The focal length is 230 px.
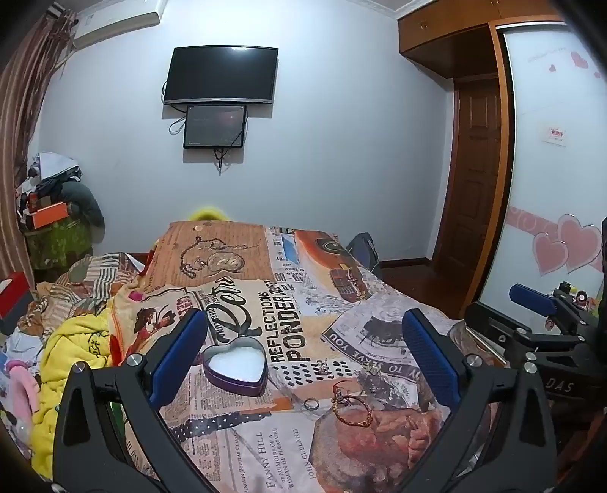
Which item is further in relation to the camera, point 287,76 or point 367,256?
point 367,256

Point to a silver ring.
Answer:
(310, 404)

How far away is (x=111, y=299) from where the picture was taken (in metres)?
0.514

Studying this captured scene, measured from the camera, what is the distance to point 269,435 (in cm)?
21.7

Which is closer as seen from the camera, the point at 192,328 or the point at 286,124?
the point at 192,328

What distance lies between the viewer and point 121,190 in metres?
1.243

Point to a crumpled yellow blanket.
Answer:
(69, 361)

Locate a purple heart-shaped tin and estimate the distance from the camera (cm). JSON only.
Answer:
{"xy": [233, 364], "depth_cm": 30.6}

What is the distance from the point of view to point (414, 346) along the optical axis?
0.306 ft

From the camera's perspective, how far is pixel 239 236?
0.895 meters

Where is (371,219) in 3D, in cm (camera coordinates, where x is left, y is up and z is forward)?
(-56.6, 21.3, 191.2)

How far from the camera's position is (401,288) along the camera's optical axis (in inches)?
71.06

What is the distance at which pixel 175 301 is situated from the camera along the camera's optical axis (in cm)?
52.3

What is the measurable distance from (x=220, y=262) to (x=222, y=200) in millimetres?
894

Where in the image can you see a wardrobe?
(554, 170)

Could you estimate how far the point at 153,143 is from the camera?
1217mm

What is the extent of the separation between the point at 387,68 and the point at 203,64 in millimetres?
1449

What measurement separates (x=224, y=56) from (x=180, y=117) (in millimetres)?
506

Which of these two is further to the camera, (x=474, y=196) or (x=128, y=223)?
(x=474, y=196)

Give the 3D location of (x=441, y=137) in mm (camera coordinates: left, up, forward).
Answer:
(-1359, 1058, 1845)

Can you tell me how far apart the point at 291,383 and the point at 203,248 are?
601mm

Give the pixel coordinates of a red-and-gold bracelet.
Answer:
(350, 409)

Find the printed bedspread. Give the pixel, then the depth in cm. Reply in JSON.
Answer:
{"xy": [265, 303], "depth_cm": 47.8}
